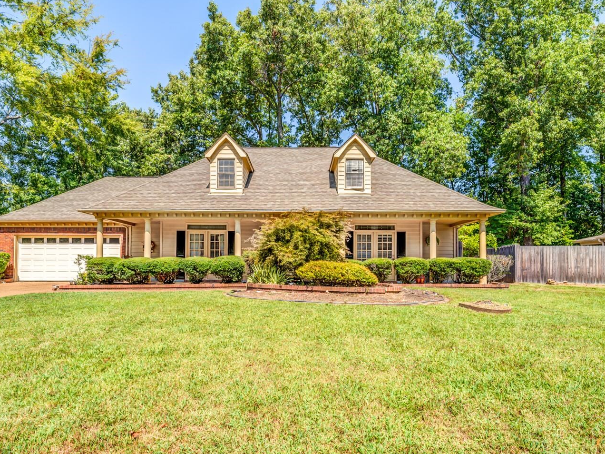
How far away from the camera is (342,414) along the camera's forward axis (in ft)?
10.0

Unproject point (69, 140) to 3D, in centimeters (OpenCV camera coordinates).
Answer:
(-1378, -510, 2033)

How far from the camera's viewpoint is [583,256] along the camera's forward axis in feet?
55.1

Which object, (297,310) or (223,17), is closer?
(297,310)

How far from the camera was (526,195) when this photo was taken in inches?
925

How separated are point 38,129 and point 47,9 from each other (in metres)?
6.63

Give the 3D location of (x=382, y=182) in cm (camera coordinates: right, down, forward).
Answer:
(371, -209, 1701)

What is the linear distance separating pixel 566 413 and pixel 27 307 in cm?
956

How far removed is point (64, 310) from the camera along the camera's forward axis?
24.1ft

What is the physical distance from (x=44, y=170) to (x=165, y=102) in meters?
9.90

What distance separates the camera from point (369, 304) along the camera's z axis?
836 centimetres

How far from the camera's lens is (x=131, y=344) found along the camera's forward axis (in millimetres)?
4828

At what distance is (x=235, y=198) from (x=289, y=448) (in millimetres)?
13338

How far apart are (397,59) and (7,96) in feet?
76.1

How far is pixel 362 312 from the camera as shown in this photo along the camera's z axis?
7.32 m

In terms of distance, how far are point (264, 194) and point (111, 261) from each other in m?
6.69

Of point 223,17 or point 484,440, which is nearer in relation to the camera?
point 484,440

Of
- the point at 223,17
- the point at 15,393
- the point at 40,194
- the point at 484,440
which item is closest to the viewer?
the point at 484,440

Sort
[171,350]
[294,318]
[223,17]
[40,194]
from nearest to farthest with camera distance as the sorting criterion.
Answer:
[171,350] < [294,318] < [40,194] < [223,17]

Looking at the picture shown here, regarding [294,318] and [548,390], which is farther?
[294,318]

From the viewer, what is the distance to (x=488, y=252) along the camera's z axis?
66.3 ft

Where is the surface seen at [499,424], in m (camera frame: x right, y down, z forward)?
(1.60, 1.62, 2.98)

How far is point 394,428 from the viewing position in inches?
113
